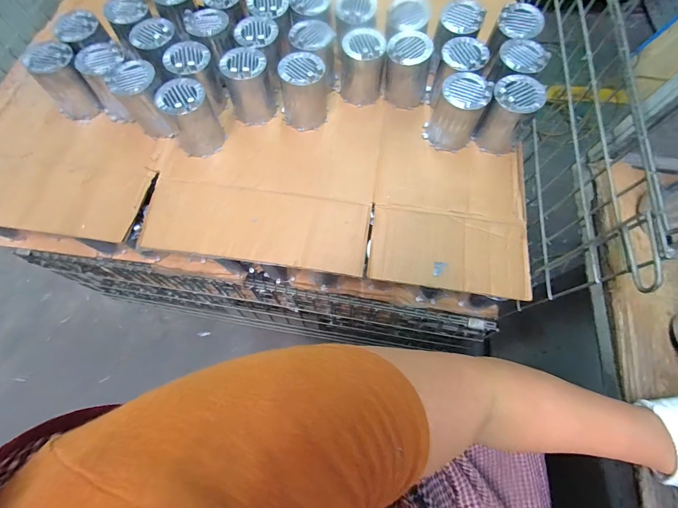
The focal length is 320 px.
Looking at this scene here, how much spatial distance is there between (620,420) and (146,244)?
717 mm

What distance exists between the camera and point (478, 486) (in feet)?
1.427

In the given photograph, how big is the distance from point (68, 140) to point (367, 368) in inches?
32.43

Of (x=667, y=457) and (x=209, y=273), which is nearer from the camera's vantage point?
(x=667, y=457)

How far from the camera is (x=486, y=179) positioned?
645mm

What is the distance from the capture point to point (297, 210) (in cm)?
61.5

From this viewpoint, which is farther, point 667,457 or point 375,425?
point 667,457

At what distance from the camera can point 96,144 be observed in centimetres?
66.6

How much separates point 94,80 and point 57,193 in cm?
22.9

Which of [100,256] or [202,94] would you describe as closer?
[202,94]

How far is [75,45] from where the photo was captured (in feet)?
2.052

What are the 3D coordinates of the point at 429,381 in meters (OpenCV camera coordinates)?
(0.065, 0.092, 0.234)

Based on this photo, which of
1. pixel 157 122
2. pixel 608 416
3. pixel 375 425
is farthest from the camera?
pixel 157 122

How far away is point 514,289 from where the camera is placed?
21.97 inches

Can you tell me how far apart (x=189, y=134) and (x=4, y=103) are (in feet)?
1.551

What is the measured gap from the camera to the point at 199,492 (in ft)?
0.355

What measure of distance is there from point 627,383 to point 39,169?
1.047 metres

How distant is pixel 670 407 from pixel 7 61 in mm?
1362

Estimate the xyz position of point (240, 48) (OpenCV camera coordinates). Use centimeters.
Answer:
(-18.9, -39.5, 62.4)

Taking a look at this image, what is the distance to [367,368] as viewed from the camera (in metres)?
0.202

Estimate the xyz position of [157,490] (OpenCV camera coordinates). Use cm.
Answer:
(-5.9, 7.7, 10.6)

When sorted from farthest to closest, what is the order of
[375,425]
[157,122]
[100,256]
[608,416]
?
[100,256] > [157,122] > [608,416] > [375,425]

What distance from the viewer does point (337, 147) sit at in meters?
0.674
